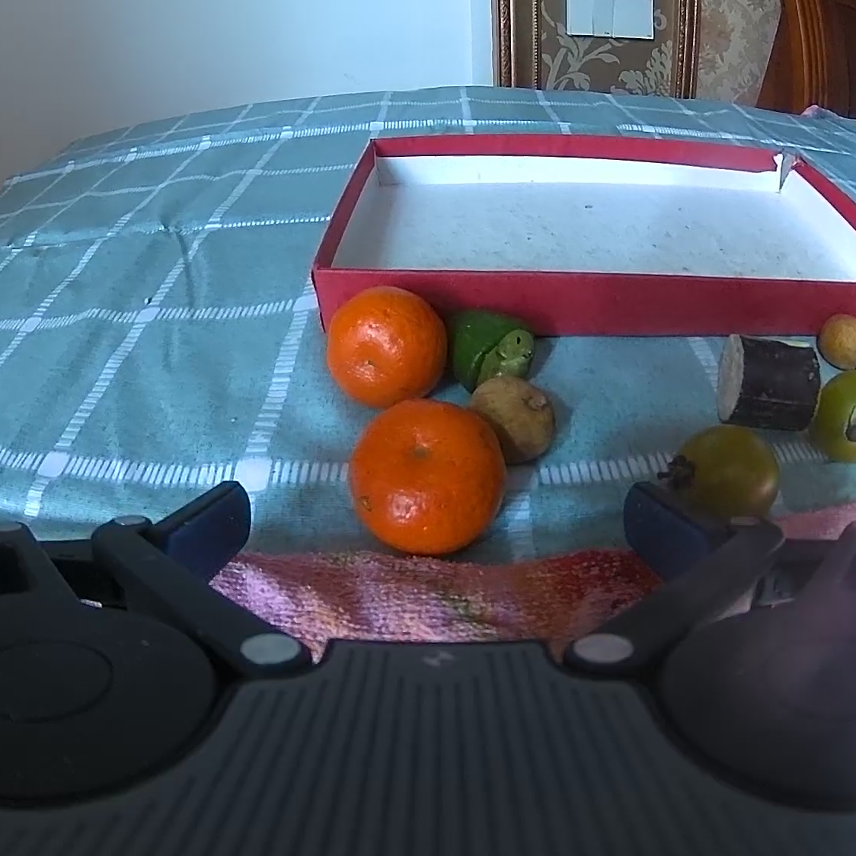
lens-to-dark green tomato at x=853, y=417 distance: 158 mm
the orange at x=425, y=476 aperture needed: 42 mm
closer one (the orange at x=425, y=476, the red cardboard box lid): the orange
